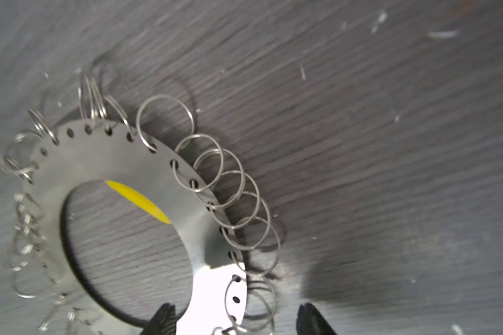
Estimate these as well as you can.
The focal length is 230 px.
To keep clear of the grey metal disc, which way should the gripper head, right or left, from the camera's view? Format: JSON
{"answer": "right"}
If the camera were level and pointing due north, would the yellow tag @ x=129, y=192 be toward the west or east? Format: JSON
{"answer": "west"}
